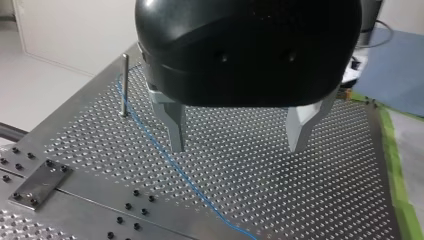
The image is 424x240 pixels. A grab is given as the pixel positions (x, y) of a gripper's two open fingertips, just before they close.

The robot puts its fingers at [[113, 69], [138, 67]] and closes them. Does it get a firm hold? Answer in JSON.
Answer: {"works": true}

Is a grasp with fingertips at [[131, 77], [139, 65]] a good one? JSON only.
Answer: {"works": false, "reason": "misses"}

